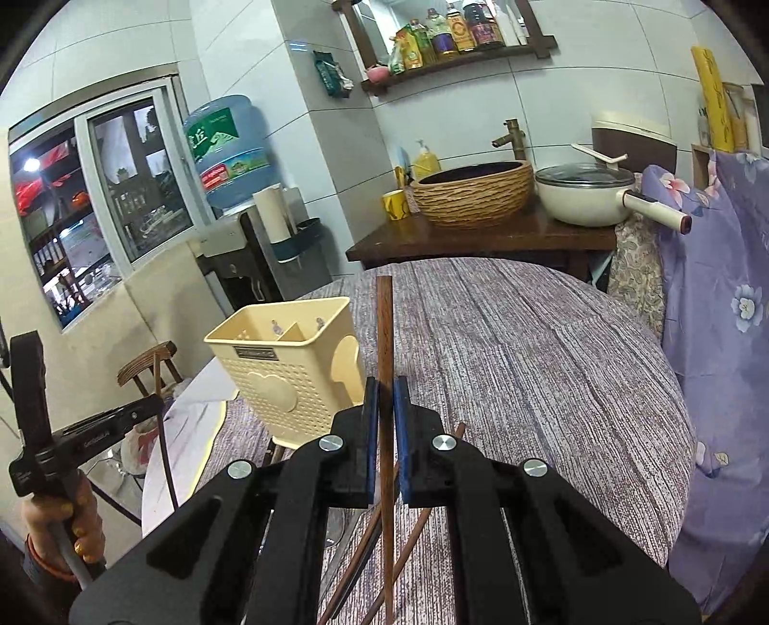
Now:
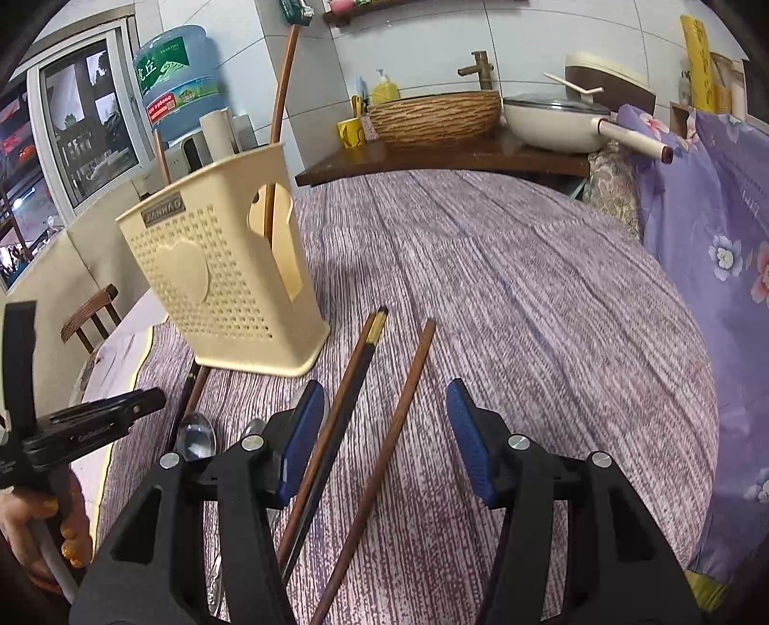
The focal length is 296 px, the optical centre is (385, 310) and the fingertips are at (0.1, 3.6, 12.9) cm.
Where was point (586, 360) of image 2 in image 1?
[575, 457]
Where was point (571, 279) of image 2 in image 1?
[578, 383]
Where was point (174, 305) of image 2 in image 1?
[260, 405]
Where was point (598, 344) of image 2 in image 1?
[589, 442]
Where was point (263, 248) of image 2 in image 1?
[341, 389]
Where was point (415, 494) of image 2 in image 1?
[439, 547]
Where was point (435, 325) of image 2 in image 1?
[464, 427]
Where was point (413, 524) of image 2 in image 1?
[435, 566]
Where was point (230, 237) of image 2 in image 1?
[317, 386]
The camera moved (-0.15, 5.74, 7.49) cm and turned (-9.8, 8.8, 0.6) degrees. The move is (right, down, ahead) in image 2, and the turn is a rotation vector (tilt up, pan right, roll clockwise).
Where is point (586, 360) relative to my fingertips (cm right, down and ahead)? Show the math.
Same point in image 1: (575, 457)
Lens distortion: too large to triangulate
Estimated depth: about 16.8 cm
Right of the camera: about 13.9 cm
Down from the camera: about 3.5 cm
From the fingertips = (right, down, depth) - fingertips = (13.9, 3.5, 16.8) - (0.1, 3.6, 12.9) = (13.8, -0.1, 3.9) cm
Between the fingers? no
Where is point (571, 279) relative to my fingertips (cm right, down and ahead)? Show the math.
Same point in image 1: (578, 383)
Lens distortion: too large to triangulate
Estimated depth: about 23.0 cm
Right of the camera: about 16.9 cm
Down from the camera: about -2.8 cm
From the fingertips = (right, down, depth) - fingertips = (16.9, -2.8, 23.0) - (0.1, 3.6, 12.9) = (16.8, -6.4, 10.1) cm
Between the fingers? no
